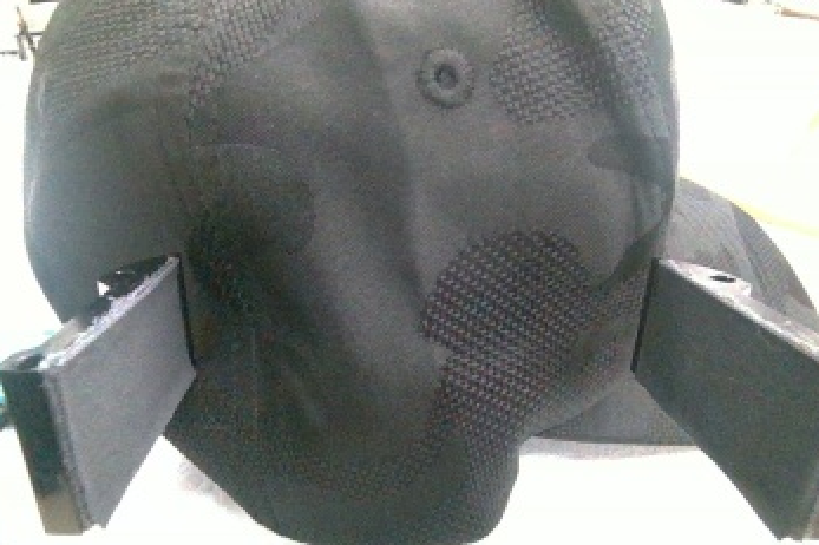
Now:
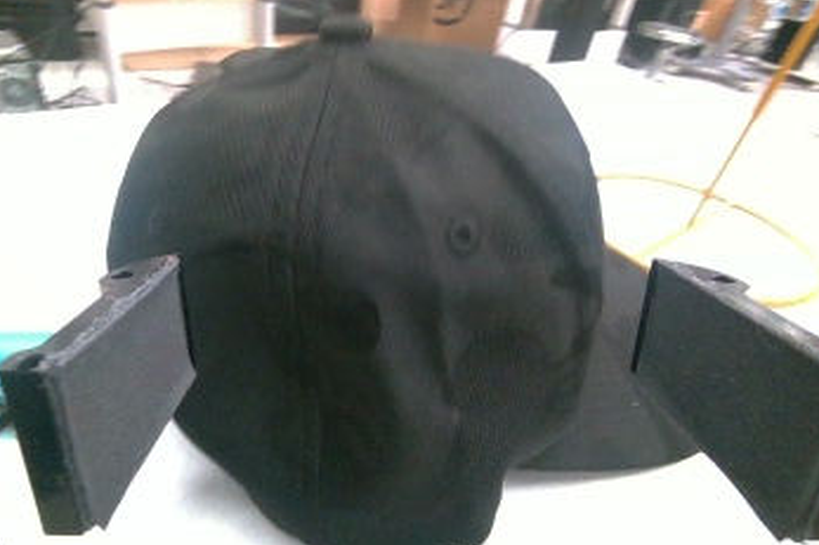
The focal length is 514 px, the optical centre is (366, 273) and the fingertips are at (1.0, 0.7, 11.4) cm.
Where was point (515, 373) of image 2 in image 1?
[534, 298]
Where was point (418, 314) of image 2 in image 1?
[375, 196]
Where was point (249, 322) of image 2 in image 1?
[143, 212]
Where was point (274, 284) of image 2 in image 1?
[167, 153]
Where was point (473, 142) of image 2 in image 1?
out of view
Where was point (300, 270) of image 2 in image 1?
[197, 128]
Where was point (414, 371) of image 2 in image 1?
[370, 284]
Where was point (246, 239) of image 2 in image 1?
[128, 90]
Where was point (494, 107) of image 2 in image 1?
out of view
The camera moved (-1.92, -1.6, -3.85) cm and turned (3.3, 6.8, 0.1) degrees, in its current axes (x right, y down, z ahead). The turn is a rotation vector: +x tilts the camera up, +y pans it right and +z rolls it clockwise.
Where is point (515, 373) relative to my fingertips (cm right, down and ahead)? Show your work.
Same point in image 1: (534, 298)
Lens distortion: small
Corrected for the turn = (534, 298) rotated by (-3.3, -6.8, -0.1) degrees = (469, 326)
Parallax in y = 326 - 373 = -47 px
Pixels from centre = 326 - 273 = 53 px
Depth = (focal length * move down - pixels from centre * move ahead) / parallax = (514 * (-1.6) - 53 * (-3.85)) / (-47) = (-822.4 - (-204.05)) / (-47) = -618.35 / (-47) = 13.2 cm
Right of the camera = (x - centre x) * depth / focal length = (515 - 366) * 13.2 / 514 = 3.8 cm
Down from the camera = (y - centre y) * depth / focal length = (373 - 273) * 13.2 / 514 = 2.6 cm
Offset = (right, down, depth) - fingertips = (3.8, 2.6, 13.2) - (1.0, 0.7, 11.4) = (2.8, 1.9, 1.8) cm
Between the fingers? no
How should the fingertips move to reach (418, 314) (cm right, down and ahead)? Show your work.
Same point in image 1: (375, 196)
Lens distortion: small
Corrected for the turn = (375, 196) rotated by (-3.3, -6.8, -0.1) degrees = (314, 226)
Parallax in x = 314 - 418 = -104 px
Pixels from centre = 314 - 366 = -52 px
Depth = (focal length * move right - pixels from centre * move ahead) / parallax = (514 * (-1.92) - (-52) * (-3.85)) / (-104) = (-986.88 - 200.2) / (-104) = -1187.08 / (-104) = 11.4 cm
Right of the camera = (x - centre x) * depth / focal length = (418 - 366) * 11.4 / 514 = 1.2 cm
Down from the camera = (y - centre y) * depth / focal length = (314 - 273) * 11.4 / 514 = 0.9 cm
Offset = (right, down, depth) - fingertips = (1.2, 0.9, 11.4) - (1.0, 0.7, 11.4) = (0.2, 0.2, 0.0) cm
Between the fingers? yes
